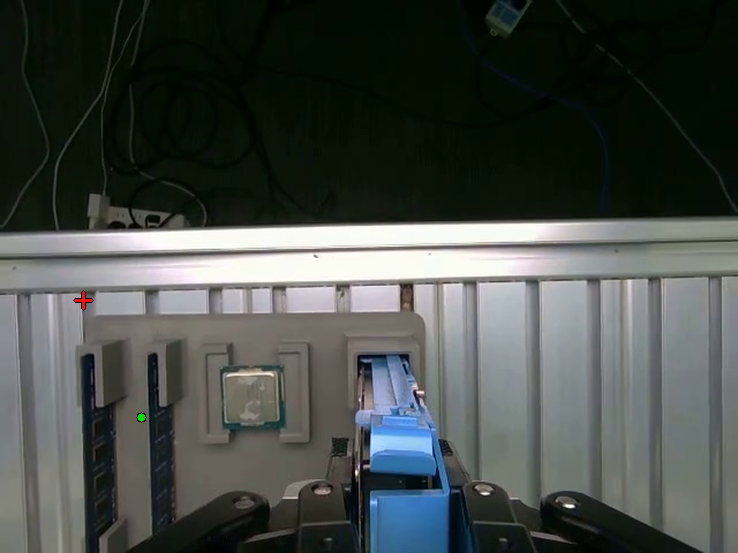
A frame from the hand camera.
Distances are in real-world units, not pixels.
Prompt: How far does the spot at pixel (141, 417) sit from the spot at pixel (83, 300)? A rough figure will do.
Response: Roughly 8 centimeters in a straight line.

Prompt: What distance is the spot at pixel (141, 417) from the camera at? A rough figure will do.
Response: Its depth is about 28 centimeters.

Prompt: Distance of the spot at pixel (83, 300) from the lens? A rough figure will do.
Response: About 28 centimeters from the camera.

